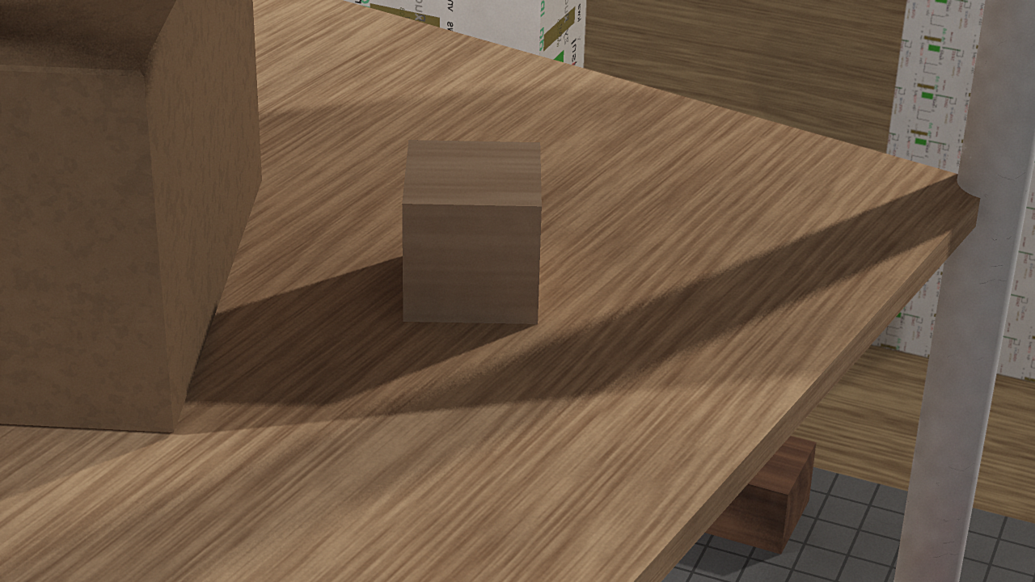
> Give me the direct distance from the cube at pixel [471, 232] to pixel [442, 135].
a. 4 inches
b. 7 inches
c. 1 inch
d. 2 inches
a.
> Check which of pixel [605, 49] and the cube at pixel [471, 232] is farther from the camera.
a. pixel [605, 49]
b. the cube at pixel [471, 232]
a.
> In this picture, how far from the camera is pixel [691, 85]?
a. 177 inches
b. 120 inches
b.
